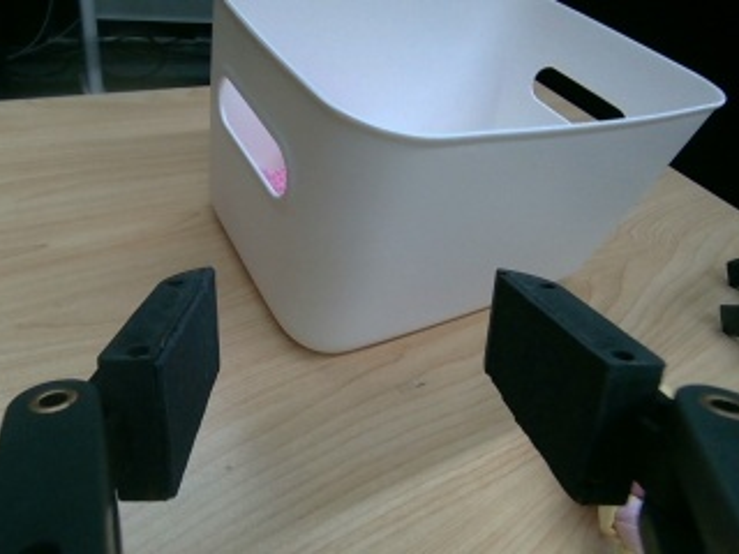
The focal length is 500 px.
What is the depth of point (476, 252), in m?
0.255
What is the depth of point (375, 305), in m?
0.251
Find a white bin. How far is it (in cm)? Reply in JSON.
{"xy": [453, 183], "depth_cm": 20.0}
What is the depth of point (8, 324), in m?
0.261
